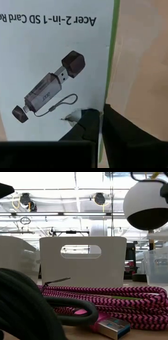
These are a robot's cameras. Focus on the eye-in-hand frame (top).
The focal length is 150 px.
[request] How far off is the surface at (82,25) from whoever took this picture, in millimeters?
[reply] 78
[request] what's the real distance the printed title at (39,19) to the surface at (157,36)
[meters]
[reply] 0.17
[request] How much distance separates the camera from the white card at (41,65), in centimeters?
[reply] 9
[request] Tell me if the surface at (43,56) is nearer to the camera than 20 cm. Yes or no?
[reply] Yes.
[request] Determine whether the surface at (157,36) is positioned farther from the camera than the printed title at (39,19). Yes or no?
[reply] Yes.
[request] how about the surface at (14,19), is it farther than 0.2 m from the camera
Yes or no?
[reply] No.
